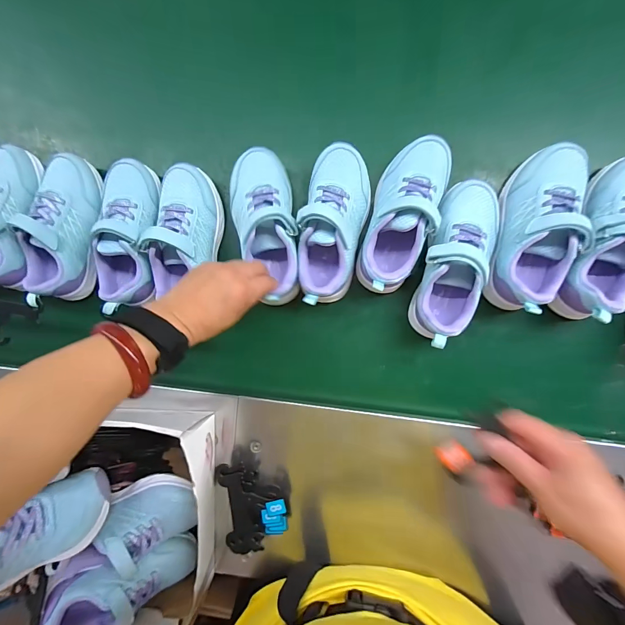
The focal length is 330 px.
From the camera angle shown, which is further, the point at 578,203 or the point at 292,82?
the point at 292,82

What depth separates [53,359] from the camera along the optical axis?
0.231 m

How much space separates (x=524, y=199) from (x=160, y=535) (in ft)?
1.880

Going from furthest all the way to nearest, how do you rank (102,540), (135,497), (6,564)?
1. (135,497)
2. (102,540)
3. (6,564)

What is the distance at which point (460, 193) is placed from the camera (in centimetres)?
38.2

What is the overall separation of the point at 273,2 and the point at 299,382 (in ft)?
1.671

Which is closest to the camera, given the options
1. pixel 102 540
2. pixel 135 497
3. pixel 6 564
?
pixel 6 564

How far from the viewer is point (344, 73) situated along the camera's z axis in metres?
0.471

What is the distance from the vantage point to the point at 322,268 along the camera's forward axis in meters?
0.425

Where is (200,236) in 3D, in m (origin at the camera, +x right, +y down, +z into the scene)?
(-0.139, -0.094, 0.412)

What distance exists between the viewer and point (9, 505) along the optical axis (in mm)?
194

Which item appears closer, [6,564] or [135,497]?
[6,564]

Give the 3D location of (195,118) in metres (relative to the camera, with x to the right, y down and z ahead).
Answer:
(-0.162, -0.268, 0.460)

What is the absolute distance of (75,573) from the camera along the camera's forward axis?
1.216ft

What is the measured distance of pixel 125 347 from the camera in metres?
0.263

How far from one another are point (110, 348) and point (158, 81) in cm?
40.3

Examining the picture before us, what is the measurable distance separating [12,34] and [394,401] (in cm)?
76.1

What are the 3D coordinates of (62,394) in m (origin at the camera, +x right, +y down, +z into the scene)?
(-0.169, 0.056, 0.224)

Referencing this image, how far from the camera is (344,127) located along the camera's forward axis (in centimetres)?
48.8

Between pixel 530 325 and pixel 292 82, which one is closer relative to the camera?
pixel 530 325

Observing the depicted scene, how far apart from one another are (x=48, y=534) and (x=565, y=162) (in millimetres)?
665

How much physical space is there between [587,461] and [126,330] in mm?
373

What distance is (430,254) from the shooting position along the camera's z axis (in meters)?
0.360
